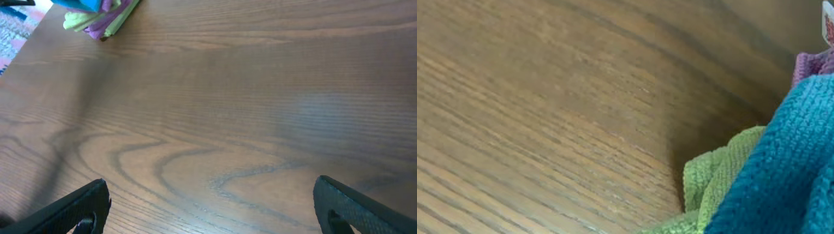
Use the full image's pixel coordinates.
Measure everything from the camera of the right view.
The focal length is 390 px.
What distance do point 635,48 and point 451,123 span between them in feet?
0.375

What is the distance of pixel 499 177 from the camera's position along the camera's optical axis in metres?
0.224

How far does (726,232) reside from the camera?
0.314 feet

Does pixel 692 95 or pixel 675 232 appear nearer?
pixel 675 232

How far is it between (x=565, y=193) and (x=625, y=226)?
1.50 inches

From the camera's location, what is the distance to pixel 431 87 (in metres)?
0.237

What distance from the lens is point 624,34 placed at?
0.231 metres

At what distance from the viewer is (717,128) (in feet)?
0.709

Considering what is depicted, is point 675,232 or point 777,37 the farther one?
point 777,37

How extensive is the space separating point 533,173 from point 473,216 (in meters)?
0.042

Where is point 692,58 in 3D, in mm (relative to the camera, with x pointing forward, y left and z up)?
(225, -39, 33)

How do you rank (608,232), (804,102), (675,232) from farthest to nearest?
(608,232) → (675,232) → (804,102)

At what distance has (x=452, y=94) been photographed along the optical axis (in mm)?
235

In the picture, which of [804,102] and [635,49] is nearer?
[804,102]

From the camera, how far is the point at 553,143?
0.223 meters

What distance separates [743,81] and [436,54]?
17.8 centimetres

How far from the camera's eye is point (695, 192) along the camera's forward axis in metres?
0.169

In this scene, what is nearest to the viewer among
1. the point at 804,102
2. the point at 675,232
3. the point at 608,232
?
the point at 804,102

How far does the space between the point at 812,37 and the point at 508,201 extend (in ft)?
0.644

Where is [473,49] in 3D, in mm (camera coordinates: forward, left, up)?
(238, 87, 38)

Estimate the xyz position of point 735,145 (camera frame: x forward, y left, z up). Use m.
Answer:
(0.160, -0.046, -0.012)

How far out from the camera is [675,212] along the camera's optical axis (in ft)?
0.688

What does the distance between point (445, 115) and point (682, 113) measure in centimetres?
13.5
